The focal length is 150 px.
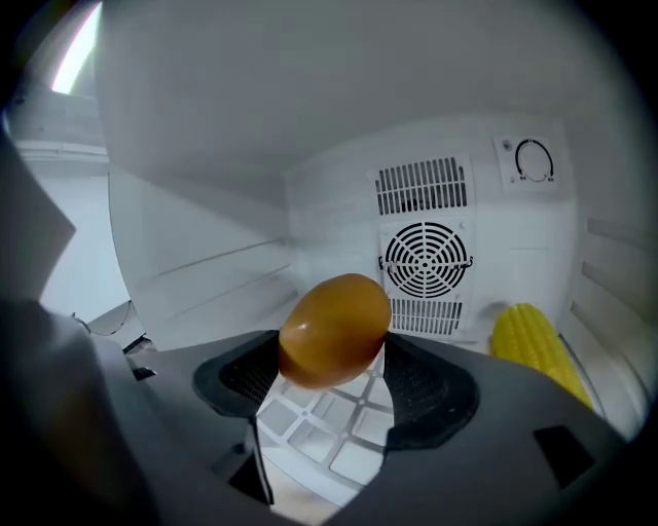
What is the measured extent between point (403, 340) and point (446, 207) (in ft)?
0.381

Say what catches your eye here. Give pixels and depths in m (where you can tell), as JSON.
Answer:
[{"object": "orange-brown oval fruit", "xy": [334, 330], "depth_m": 0.076}, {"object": "yellow corn cob", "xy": [534, 349]}]

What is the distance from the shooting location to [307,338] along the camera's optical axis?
0.076 m

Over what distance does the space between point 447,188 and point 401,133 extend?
0.210 feet

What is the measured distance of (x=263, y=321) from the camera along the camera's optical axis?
184 millimetres

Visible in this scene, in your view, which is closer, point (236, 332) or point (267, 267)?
point (236, 332)

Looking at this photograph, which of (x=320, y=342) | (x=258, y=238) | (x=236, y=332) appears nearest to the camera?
(x=320, y=342)

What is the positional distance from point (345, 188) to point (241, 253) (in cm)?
13.7

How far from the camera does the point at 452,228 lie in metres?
0.113

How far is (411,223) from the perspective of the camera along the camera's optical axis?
13.1cm

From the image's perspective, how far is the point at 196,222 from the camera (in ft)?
0.396

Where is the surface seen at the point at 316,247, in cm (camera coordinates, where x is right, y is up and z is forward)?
(-1.9, 1.7, 20.2)

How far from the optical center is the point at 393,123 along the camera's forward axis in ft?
0.337

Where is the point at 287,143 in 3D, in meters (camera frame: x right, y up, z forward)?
(-0.038, 0.105, 0.117)

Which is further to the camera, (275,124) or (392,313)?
(392,313)

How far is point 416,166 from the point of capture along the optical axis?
117 millimetres

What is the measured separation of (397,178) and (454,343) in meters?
0.181

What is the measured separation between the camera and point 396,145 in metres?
0.117
